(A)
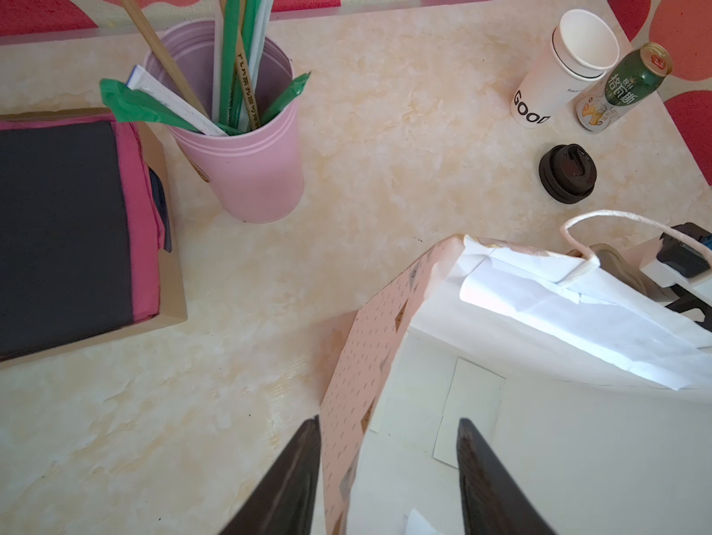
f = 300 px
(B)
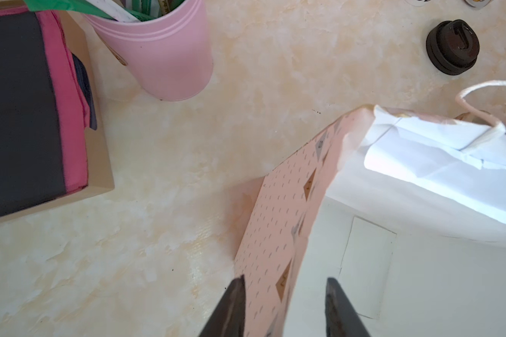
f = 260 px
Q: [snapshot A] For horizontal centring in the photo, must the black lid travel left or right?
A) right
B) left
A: B
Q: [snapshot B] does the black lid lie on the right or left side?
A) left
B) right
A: B
